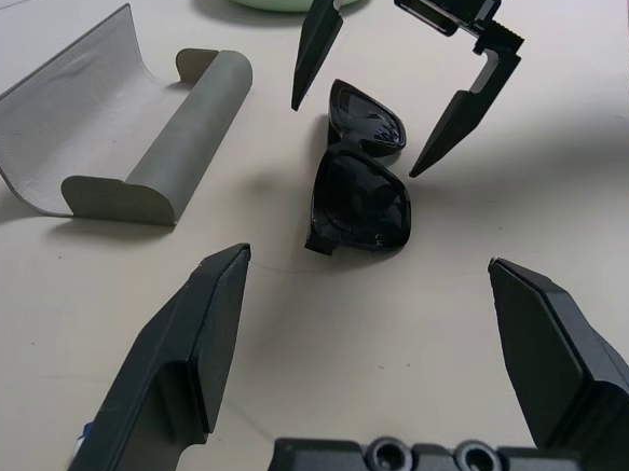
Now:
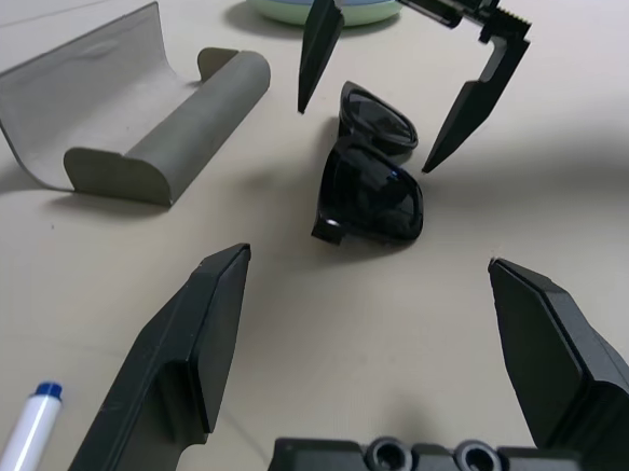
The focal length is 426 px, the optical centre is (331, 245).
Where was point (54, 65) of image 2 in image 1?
[37, 87]
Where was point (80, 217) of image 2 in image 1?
[84, 243]
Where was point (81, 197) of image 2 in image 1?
[81, 223]
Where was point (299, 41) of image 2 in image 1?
[274, 30]
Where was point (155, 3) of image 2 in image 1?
[128, 5]
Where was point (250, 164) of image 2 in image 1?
[245, 174]
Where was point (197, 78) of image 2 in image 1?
[177, 79]
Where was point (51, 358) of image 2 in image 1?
[85, 394]
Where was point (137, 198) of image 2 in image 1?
[139, 220]
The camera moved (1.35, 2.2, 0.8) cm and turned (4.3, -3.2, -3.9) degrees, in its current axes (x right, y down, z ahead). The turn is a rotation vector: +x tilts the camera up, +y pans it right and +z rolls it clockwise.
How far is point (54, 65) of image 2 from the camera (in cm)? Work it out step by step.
Match in image 1: (37, 87)
Lens distortion: small
Corrected for the turn = (37, 87) rotated by (-4.3, 3.2, 3.9) degrees = (87, 110)
Parallax in y = 110 − 65 = 45 px
Pixels from centre = 110 − 245 = -135 px
Depth = (focal length × move down − pixels from centre × move ahead) ÷ parallax = (426 × 2.2 − (-135) × 0.8) ÷ 45 = (937.2 − (-108)) ÷ 45 = 1045.2 ÷ 45 = 23.2 cm
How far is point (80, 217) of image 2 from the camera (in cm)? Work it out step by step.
Match in image 1: (84, 243)
Lens distortion: small
Corrected for the turn = (84, 243) rotated by (-4.3, 3.2, 3.9) degrees = (114, 259)
Parallax in y = 259 − 217 = 42 px
Pixels from centre = 259 − 245 = 14 px
Depth = (focal length × move down − pixels from centre × move ahead) ÷ parallax = (426 × 2.2 − 14 × 0.8) ÷ 42 = (937.2 − 11.2) ÷ 42 = 926 ÷ 42 = 22.0 cm
